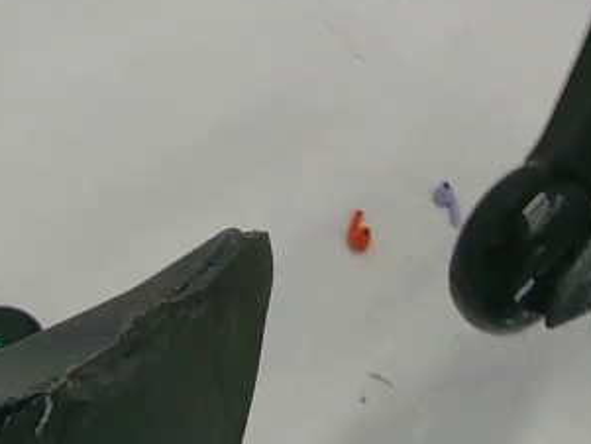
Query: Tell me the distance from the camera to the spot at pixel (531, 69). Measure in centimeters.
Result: The depth is 61.6 cm.
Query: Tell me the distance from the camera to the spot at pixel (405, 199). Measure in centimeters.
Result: The depth is 52.8 cm.
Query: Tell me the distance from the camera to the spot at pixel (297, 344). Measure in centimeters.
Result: The depth is 46.2 cm.
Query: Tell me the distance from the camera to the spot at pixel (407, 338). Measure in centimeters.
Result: The depth is 47.0 cm.
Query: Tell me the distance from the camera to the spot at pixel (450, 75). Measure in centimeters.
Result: The depth is 60.1 cm.
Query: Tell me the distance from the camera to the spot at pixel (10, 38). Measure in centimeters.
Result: The depth is 57.1 cm.
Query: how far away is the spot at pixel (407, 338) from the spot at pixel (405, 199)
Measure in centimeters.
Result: They're about 10.4 cm apart.
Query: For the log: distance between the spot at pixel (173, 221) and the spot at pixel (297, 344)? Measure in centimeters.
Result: Somewhere around 11.2 cm.
